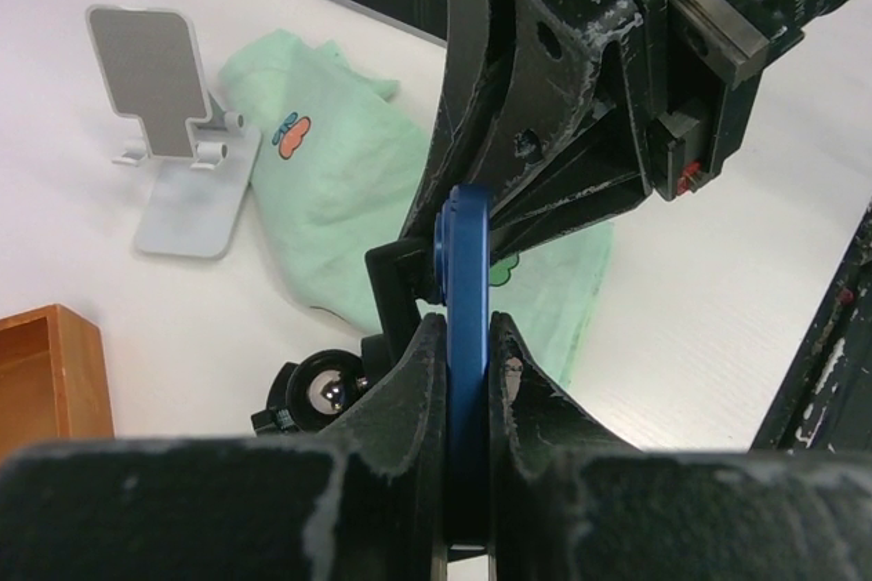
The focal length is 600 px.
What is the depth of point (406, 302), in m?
0.177
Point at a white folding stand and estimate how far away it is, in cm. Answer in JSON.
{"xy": [173, 87], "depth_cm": 35.9}
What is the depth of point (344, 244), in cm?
39.4
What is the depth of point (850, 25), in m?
0.536
